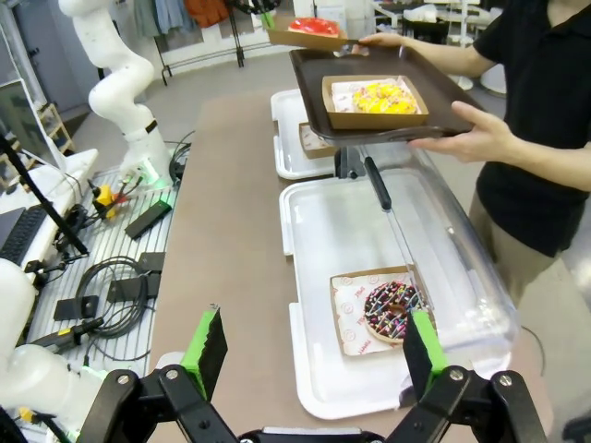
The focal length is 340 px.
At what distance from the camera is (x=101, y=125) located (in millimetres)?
3382

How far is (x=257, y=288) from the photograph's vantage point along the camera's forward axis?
0.552m

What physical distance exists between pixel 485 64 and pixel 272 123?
0.590 meters

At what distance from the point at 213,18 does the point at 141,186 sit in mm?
3562

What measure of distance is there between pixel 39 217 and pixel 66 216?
13.5cm

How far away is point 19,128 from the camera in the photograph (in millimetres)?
910

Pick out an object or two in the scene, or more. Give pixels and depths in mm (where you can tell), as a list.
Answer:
- dark sprinkled donut (393, 308): 451 mm
- red-glazed donut (315, 26): 561 mm
- dark serving tray (308, 69)
- yellow donut (381, 95)

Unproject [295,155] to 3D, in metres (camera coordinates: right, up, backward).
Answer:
(-0.011, 0.174, -0.788)

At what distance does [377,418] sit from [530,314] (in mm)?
1409

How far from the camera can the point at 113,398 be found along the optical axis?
3.17 inches

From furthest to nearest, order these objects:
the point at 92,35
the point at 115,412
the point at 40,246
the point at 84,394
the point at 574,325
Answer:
the point at 574,325
the point at 40,246
the point at 92,35
the point at 84,394
the point at 115,412

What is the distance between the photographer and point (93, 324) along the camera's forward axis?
66.9cm

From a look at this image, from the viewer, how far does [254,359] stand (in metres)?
0.464

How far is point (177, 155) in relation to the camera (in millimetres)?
1088

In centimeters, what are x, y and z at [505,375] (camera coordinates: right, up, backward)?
(6.5, -4.7, -8.6)

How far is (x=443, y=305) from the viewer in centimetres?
47.5

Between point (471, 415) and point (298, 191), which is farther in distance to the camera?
point (298, 191)

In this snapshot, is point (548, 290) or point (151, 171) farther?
point (548, 290)
